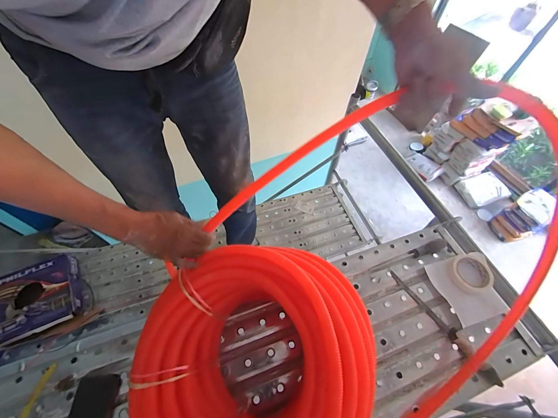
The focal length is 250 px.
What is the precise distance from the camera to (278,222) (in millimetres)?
1225

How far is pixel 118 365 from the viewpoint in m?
0.533

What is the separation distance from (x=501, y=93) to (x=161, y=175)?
27.20 inches

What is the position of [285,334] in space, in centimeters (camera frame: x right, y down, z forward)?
(1.5, 29.4, 58.0)

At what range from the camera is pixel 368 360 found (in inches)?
16.03

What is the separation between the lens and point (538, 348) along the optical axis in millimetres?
588

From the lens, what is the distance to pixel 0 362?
878mm

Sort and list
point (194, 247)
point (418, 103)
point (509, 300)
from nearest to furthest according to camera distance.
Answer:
point (418, 103) < point (194, 247) < point (509, 300)

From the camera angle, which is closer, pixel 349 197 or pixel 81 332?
pixel 81 332

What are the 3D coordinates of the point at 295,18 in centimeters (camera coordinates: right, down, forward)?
(7.6, -86.2, 111.8)

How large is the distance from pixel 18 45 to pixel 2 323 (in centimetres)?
100.5

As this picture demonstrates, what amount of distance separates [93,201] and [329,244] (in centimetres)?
98.1

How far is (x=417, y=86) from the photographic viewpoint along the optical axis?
14.25 inches

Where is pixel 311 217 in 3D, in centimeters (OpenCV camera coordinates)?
(16.1, 4.4, 124.4)

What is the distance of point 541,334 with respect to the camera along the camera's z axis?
0.612 metres

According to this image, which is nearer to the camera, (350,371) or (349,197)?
(350,371)

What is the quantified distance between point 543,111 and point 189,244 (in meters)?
0.594

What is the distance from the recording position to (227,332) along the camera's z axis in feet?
1.908

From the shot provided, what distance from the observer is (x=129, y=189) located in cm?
59.2

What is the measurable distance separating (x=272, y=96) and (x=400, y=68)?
104.6 cm

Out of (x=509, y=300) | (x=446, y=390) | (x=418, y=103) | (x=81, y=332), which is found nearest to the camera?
(x=418, y=103)

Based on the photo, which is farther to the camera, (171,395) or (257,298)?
(257,298)

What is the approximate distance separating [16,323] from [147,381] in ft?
2.907
